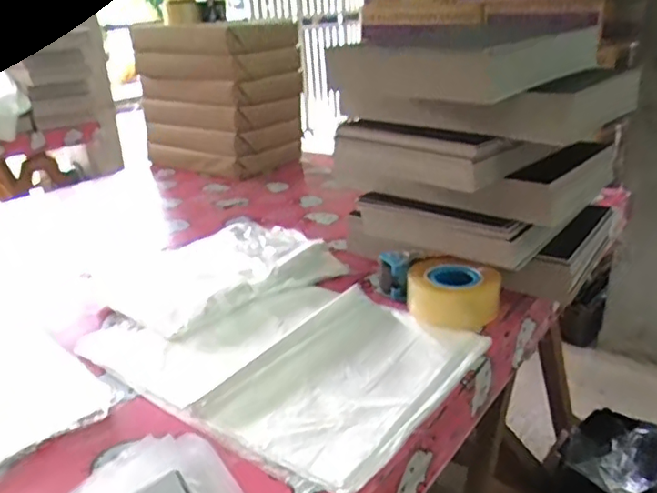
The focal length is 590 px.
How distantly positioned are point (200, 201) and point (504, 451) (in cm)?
88.3

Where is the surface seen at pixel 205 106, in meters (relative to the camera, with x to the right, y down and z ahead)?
(-0.309, -0.350, 1.482)

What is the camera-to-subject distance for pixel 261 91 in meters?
1.44

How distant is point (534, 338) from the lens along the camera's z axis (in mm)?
857

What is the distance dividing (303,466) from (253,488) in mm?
52

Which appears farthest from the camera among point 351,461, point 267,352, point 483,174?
point 483,174

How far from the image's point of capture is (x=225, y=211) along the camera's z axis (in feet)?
4.22

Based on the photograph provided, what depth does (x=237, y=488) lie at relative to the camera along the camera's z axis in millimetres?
418

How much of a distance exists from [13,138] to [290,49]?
126.2 cm

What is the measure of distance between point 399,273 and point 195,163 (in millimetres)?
906

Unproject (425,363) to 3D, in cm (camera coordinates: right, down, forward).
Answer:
(11.6, 14.0, 70.9)

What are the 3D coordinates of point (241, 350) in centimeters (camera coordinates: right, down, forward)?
(-11.2, 13.5, 76.5)

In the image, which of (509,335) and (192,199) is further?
(192,199)

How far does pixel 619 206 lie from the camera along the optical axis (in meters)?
1.27

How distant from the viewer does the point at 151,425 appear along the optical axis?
639 mm

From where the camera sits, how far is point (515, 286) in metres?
0.90

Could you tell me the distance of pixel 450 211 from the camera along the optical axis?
88.3 cm

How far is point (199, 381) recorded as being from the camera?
70.9cm

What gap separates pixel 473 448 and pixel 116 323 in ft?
2.81

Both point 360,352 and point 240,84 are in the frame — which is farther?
point 240,84

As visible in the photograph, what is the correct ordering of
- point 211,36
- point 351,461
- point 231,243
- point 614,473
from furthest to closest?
1. point 211,36
2. point 614,473
3. point 231,243
4. point 351,461

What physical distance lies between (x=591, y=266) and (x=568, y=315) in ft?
3.92

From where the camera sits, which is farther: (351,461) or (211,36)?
(211,36)
